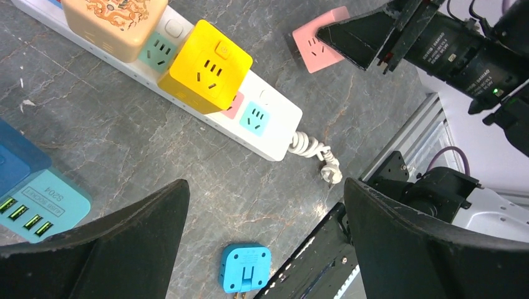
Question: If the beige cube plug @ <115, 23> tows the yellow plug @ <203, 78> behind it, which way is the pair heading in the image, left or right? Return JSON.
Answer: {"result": "left"}

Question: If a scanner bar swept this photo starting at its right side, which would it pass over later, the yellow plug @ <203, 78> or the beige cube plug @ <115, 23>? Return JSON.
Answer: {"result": "the beige cube plug"}

